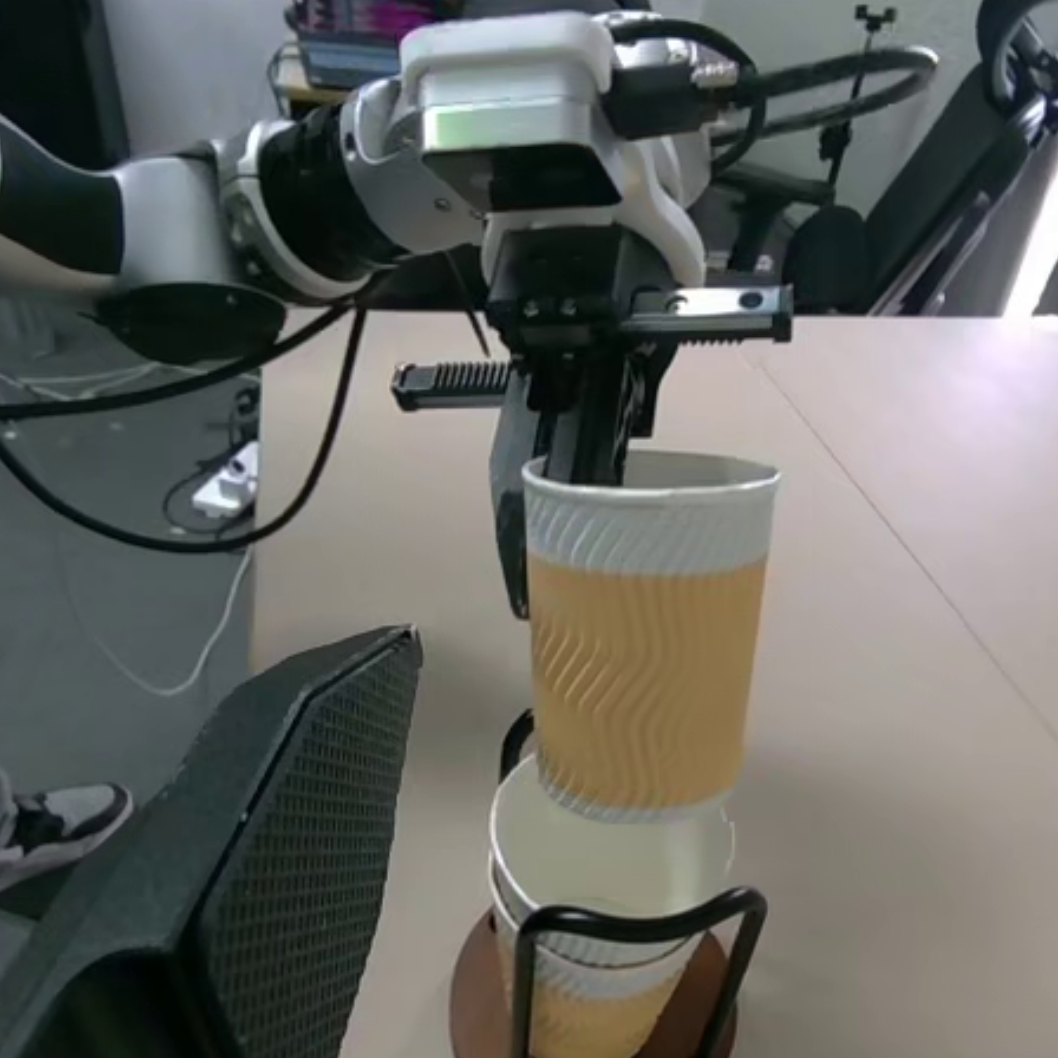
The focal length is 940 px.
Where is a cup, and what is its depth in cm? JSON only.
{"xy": [648, 567], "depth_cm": 20.2}
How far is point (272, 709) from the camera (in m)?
0.075
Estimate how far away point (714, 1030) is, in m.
0.308
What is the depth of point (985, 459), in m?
0.707
